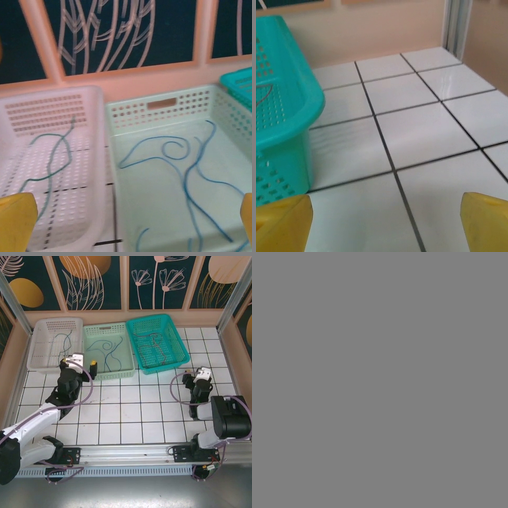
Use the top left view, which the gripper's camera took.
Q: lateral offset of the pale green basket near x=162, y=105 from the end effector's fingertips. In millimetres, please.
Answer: Right: 56 millimetres
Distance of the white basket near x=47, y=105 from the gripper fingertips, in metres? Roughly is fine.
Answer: About 0.41 metres
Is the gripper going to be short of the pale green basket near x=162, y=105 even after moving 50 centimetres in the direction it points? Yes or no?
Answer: No
